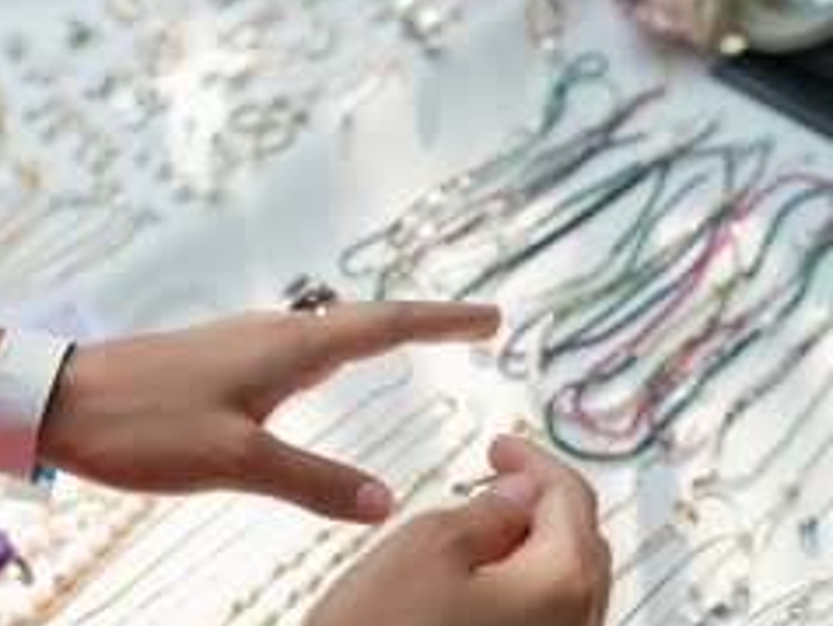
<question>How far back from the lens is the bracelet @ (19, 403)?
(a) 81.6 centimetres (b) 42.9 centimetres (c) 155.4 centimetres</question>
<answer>a</answer>
